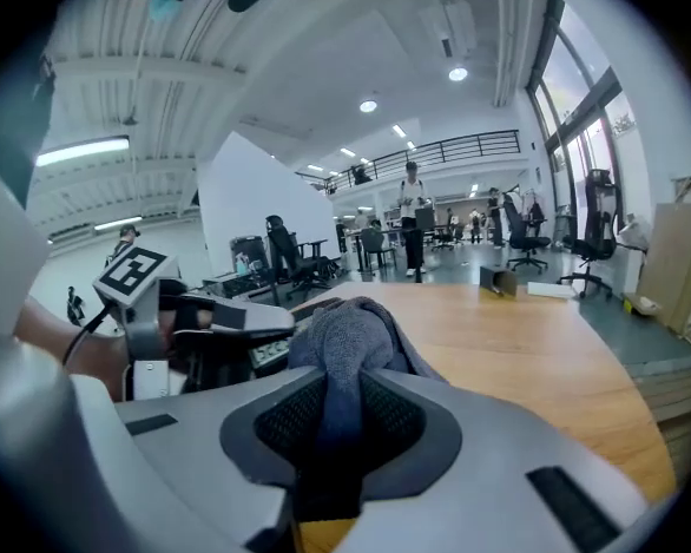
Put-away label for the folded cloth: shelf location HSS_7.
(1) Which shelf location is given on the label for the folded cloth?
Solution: Shelf location HSS_7
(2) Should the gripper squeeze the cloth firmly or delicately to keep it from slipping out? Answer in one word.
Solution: Firmly
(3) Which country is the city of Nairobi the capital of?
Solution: Nairobi is the capital of Kenya.
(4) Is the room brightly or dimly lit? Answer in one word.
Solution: Brightly
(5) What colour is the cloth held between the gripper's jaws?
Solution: The cloth is dark bluish grey.
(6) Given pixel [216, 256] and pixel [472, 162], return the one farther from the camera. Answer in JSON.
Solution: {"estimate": "pixel [472, 162]"}
